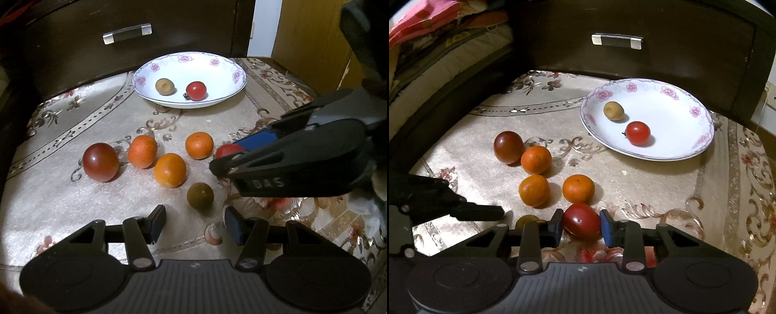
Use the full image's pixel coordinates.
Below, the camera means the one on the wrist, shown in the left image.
> Quick check: width of the small brown fruit near (165,86), in centimeters? Roughly is fine. Tell me briefly.
Probably around 3 centimetres.
> Which of these two is further from the camera: the metal handle near (127,33), the dark red tomato near (100,162)? Answer in a sentence.
My answer is the metal handle.
> Would you say the greenish-brown fruit near (200,197) is wider than 1 centimetre?
yes
> The small brown fruit near (165,86) vs the greenish-brown fruit near (200,197), which is nearer the lens? Tell me briefly.
Going with the greenish-brown fruit.
> please estimate depth for the wooden door near (314,36)
In centimeters, please. Roughly is fine. Tell me briefly.
Estimated at 47 centimetres.
> Which is farther out, the white flowered plate near (225,72) or the patterned cloth near (72,205)? Answer in a sentence.
The white flowered plate is further away.
